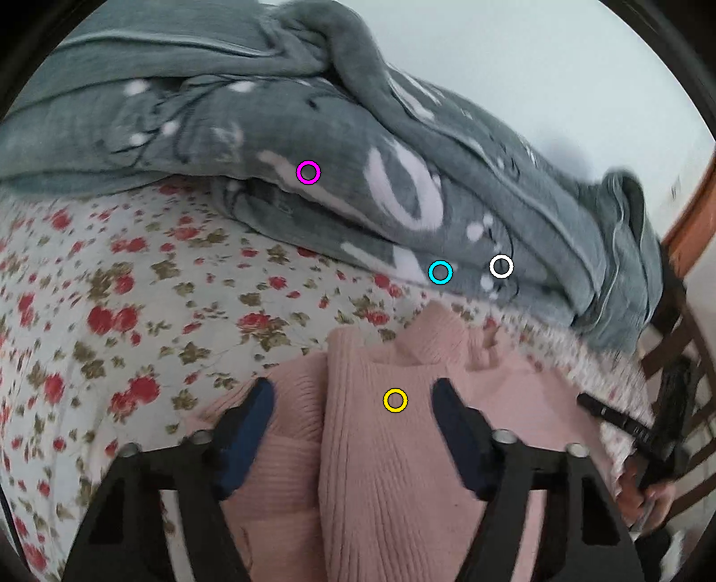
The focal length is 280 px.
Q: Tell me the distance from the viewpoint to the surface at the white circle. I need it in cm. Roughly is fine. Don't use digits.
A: thirty centimetres
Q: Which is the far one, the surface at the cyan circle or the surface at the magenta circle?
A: the surface at the cyan circle
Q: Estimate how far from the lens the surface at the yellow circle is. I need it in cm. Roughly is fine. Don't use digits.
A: sixteen centimetres
